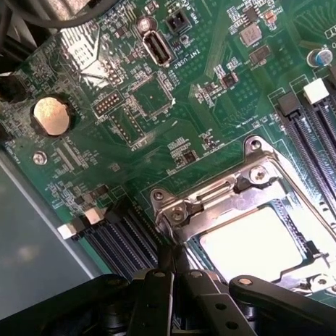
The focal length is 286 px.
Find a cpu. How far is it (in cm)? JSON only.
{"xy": [252, 240], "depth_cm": 14.6}
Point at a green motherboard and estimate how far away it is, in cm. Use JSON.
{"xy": [208, 67], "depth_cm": 12.8}
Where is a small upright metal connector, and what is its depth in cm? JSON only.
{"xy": [158, 48], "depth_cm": 11.7}
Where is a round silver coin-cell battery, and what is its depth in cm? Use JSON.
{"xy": [53, 117], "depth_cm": 14.6}
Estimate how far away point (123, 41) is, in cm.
13.2
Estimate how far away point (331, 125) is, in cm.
12.3
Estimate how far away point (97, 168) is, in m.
0.16
